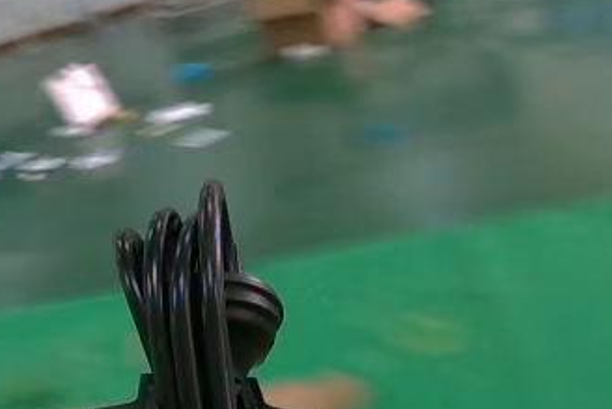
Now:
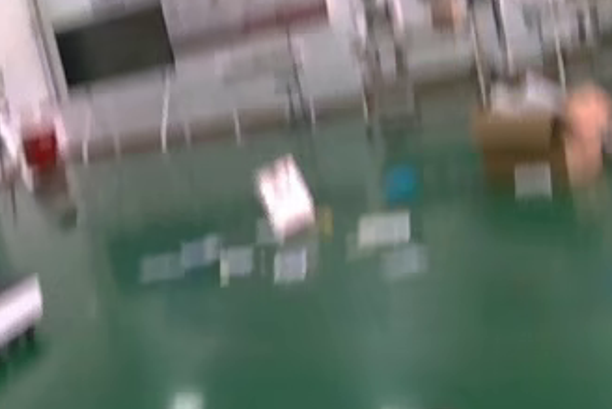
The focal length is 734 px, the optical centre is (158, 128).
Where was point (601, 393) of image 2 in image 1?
[375, 217]
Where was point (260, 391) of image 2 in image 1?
[81, 275]
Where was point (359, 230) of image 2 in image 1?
[157, 119]
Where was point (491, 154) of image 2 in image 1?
[268, 33]
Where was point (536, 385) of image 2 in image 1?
[323, 221]
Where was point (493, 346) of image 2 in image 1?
[285, 197]
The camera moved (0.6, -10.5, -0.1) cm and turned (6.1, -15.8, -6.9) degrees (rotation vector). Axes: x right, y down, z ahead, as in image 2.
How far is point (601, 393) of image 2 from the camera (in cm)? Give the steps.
Same point in image 1: (375, 217)
Lens distortion: too large to triangulate
Estimated depth ≈ 204.9 cm
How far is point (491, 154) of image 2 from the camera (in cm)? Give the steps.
Same point in image 1: (268, 33)
Lens distortion: small
Corrected for the turn = (268, 33) rotated by (-6.1, 15.8, 6.9) degrees = (495, 135)
Shift in y = 135 − 154 = -19 px
Pixels from centre = 135 − 128 = 7 px
Depth = (focal length × move down − pixels from centre × move ahead) / shift = (734 × (-10.5) − 7 × (-0.1)) / (-19) = (-7707 − (-0.7)) / (-19) = -7706.3 / (-19) = 405.6 cm
